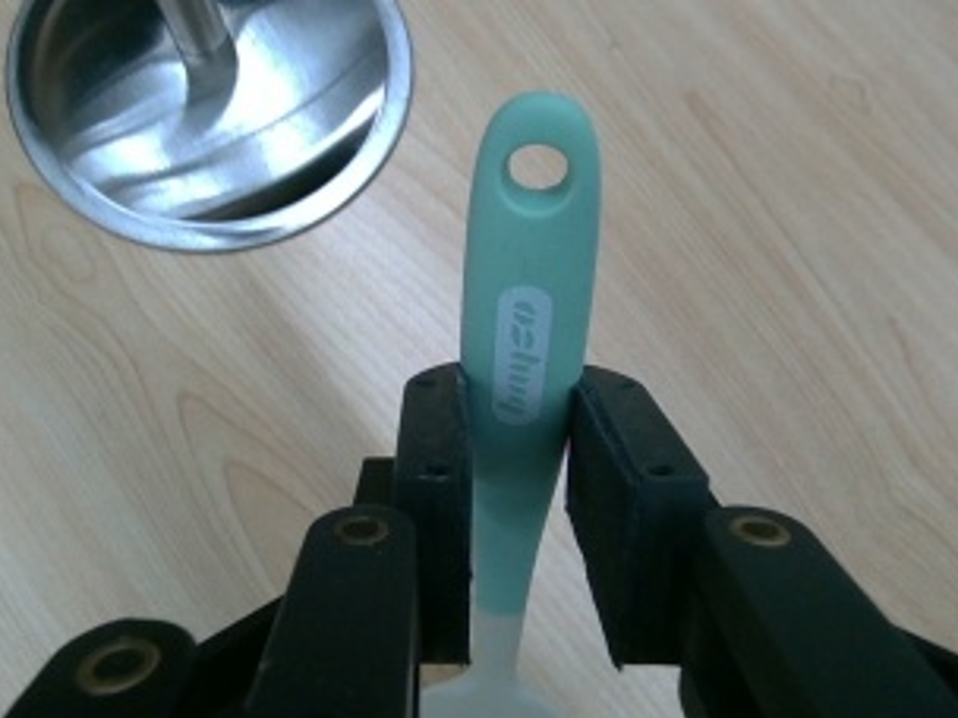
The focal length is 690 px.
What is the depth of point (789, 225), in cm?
26.3
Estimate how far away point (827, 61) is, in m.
0.279
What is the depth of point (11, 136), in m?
0.246
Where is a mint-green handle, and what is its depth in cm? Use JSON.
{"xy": [530, 244], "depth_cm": 8.6}
